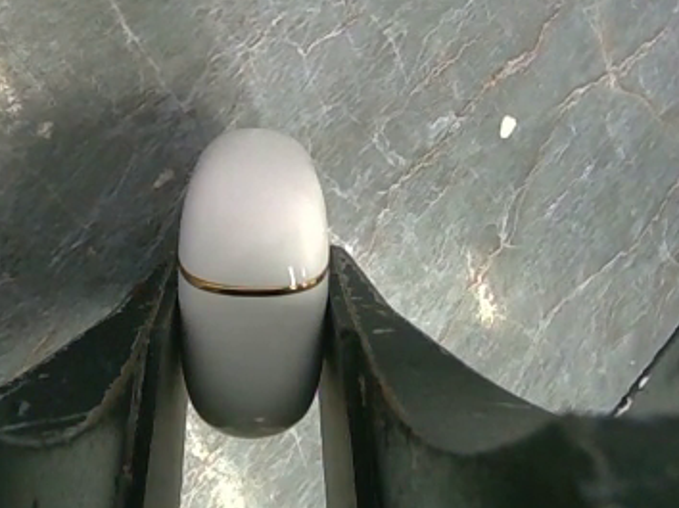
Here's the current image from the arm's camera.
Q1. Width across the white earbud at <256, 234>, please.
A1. roughly 0.022m

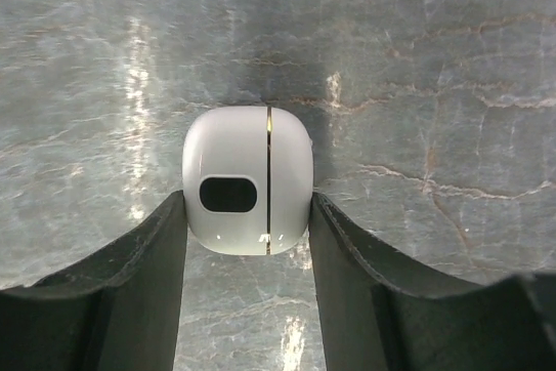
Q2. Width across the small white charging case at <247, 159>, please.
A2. roughly 0.043m

